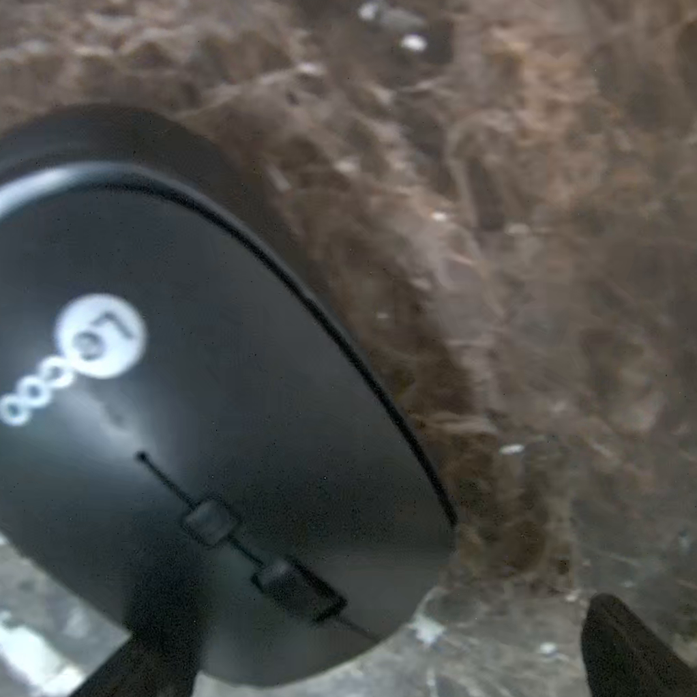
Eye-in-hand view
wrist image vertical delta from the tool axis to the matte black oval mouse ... Up by 2.2in.
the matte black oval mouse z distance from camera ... 2.5in.
